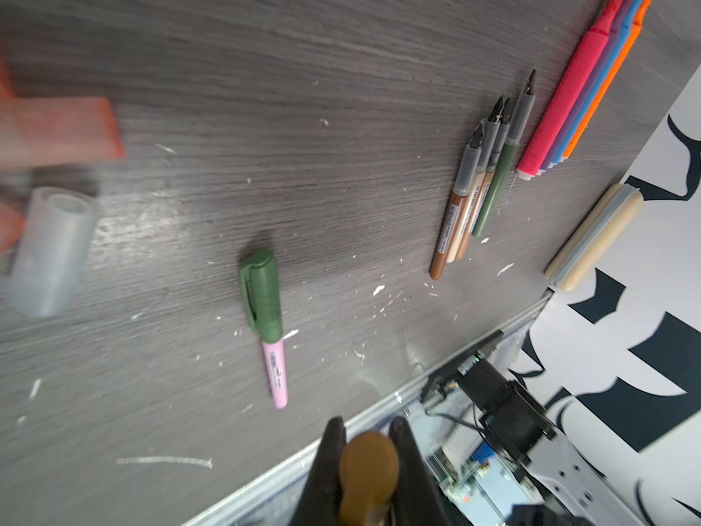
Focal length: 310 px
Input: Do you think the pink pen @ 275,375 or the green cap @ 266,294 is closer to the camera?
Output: the green cap
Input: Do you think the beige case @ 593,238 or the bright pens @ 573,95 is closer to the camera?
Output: the bright pens
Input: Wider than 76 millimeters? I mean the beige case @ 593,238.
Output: no
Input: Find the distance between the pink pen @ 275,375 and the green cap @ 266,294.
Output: 7.2 centimeters
